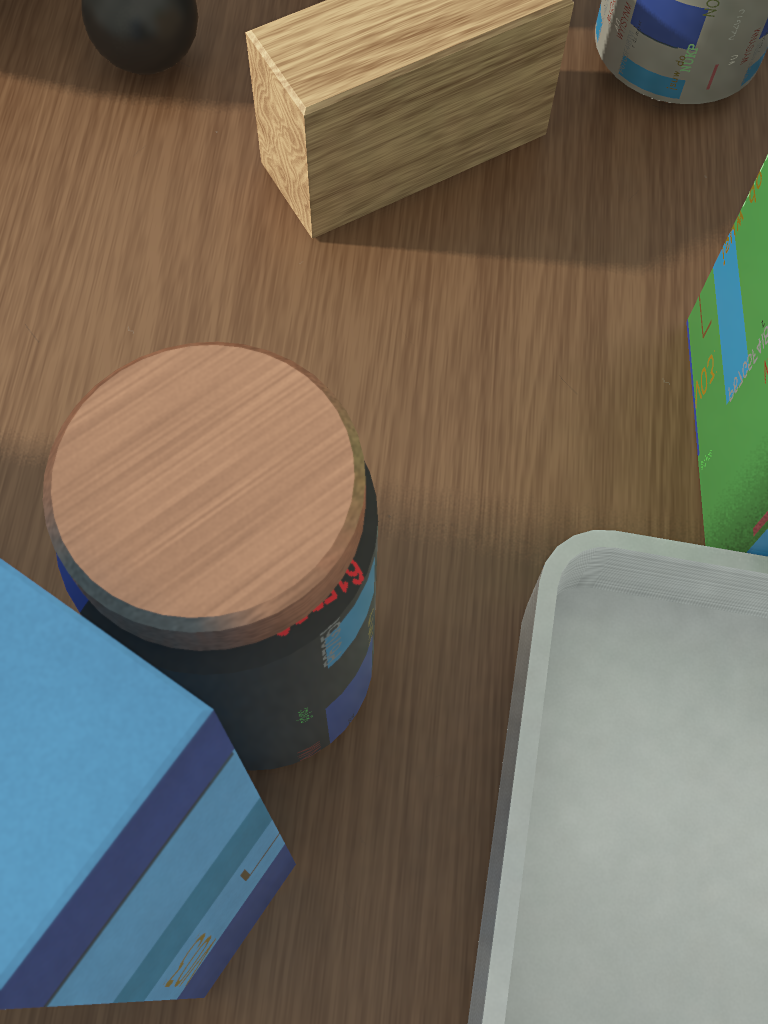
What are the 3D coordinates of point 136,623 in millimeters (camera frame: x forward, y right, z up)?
(187, -43, -19)

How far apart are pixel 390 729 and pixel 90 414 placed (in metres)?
0.139

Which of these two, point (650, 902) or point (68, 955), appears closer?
point (68, 955)

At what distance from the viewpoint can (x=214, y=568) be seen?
0.618 feet

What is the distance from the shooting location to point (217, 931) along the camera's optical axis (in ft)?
0.749

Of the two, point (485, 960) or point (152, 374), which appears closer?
point (152, 374)

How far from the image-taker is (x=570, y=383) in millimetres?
346

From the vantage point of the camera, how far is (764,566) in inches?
11.21

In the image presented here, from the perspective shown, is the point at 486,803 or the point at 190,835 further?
the point at 486,803

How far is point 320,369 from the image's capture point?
0.346m

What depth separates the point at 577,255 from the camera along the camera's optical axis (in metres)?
0.366

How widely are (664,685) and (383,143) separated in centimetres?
18.7

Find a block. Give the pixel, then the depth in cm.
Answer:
(398, 95), 32.8 cm

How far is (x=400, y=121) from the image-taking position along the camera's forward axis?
33.8 centimetres

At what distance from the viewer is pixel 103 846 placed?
0.394ft

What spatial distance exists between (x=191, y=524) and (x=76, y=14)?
0.975 feet

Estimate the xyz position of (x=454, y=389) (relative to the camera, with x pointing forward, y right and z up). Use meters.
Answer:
(0.344, 0.022, 0.039)

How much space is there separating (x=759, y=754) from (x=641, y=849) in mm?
43
